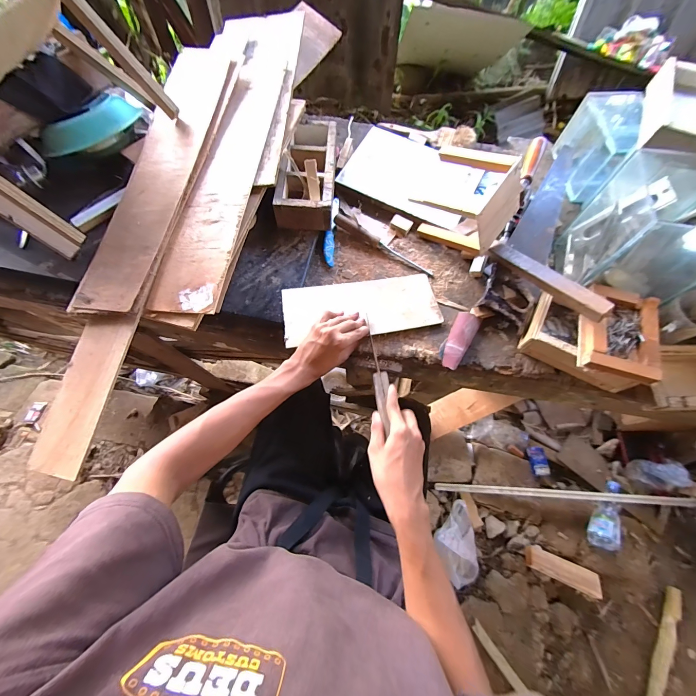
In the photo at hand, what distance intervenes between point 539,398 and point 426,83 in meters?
2.471

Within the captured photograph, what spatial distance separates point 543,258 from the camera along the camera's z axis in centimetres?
59.5

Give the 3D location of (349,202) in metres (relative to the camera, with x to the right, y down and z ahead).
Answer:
(0.003, -0.322, 0.678)

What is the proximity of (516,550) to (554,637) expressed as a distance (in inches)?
10.21

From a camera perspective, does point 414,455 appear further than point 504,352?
No

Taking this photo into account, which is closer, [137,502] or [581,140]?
[137,502]

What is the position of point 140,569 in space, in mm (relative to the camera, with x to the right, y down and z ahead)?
(-171, 183, 252)

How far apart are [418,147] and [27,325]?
53.47 inches

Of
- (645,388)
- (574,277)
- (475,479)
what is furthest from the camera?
(475,479)

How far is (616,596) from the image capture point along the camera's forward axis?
1.041 metres

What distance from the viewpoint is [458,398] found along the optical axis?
113.7 centimetres

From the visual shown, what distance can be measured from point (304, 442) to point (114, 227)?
0.561 meters

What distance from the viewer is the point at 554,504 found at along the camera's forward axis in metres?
1.108

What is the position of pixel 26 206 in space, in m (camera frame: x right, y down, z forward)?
(-0.513, -0.226, 0.489)

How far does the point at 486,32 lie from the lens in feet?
5.569

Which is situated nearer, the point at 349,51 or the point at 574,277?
the point at 574,277

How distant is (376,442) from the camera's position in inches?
16.83

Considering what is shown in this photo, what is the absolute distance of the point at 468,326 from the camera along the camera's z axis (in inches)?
21.62

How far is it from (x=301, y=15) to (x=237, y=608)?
117.6cm

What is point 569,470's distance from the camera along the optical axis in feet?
3.973

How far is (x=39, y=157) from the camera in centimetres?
60.6

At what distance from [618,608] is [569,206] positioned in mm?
1310

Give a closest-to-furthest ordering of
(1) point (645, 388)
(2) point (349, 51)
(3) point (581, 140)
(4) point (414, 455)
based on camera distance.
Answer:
1. (4) point (414, 455)
2. (1) point (645, 388)
3. (3) point (581, 140)
4. (2) point (349, 51)
